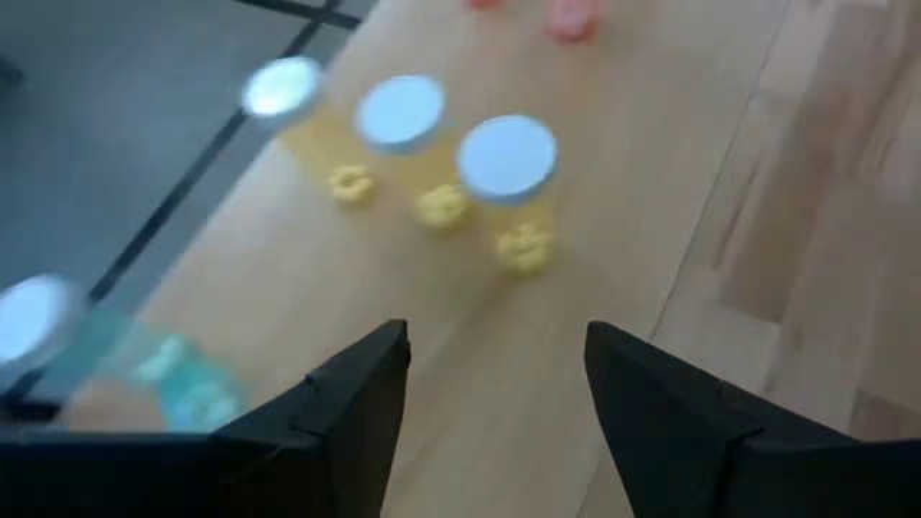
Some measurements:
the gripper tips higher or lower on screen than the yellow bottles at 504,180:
lower
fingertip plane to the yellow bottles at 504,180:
25 mm
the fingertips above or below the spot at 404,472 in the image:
above
